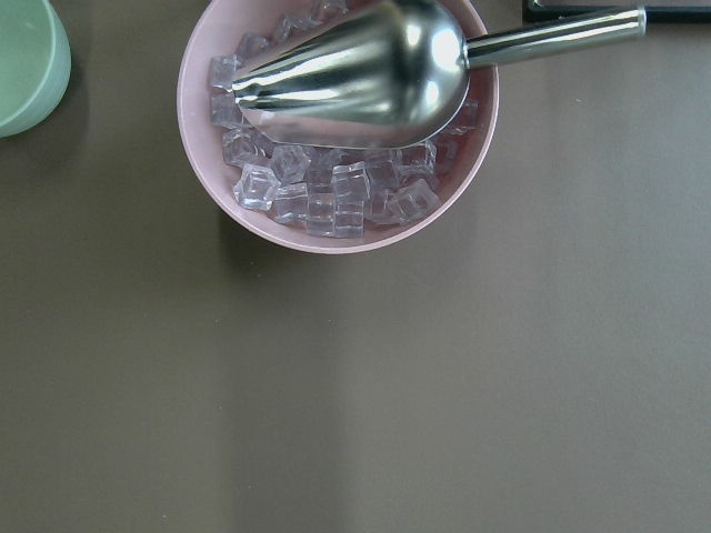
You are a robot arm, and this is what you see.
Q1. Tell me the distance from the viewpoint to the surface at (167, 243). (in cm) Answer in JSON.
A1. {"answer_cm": 41.4}

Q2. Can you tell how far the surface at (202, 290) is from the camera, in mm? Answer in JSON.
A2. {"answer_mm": 409}

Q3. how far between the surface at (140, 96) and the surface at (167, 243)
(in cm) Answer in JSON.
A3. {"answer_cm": 12.5}

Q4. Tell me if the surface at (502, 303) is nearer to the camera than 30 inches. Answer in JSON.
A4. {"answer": true}

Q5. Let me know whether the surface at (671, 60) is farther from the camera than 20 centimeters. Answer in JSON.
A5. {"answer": true}

